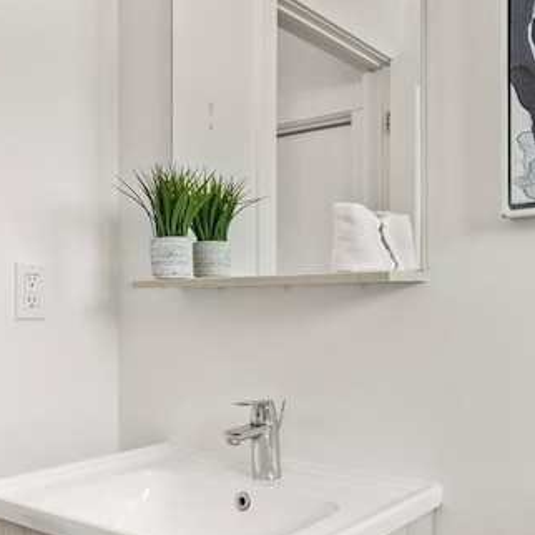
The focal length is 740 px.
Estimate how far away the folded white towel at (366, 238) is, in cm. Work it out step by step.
Edges: (359, 204), (359, 273)
True size ≈ 11.9 cm
Size in the image = 273 − 204 = 69 px
Distance from the camera = focal length × true size / size in the image = 740 × 11.9 / 69 = 127.6 cm
